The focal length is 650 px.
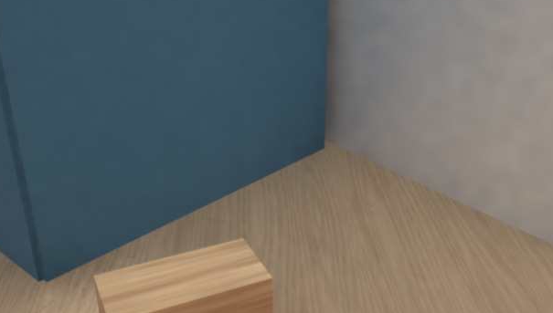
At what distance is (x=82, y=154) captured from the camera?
34.2cm

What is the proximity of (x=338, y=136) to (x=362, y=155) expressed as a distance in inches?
1.05

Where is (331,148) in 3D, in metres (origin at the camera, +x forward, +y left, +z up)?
(0.497, -0.042, 0.006)

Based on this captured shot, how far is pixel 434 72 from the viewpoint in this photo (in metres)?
0.406

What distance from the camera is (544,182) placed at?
365 millimetres

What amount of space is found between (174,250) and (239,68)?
0.387 feet

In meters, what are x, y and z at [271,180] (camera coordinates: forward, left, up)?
(0.451, 0.004, -0.016)

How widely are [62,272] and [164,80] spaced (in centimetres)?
11.7

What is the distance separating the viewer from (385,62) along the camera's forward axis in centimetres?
43.7

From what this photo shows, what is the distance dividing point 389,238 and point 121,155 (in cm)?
16.1

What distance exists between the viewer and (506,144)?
0.378 m

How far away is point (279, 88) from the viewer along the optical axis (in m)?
0.438

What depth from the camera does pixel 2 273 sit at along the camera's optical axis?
0.357 meters

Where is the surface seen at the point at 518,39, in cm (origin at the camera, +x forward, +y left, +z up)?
(35.3, -13.4, 6.5)

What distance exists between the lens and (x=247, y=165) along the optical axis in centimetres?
43.8

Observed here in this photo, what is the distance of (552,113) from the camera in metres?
0.349
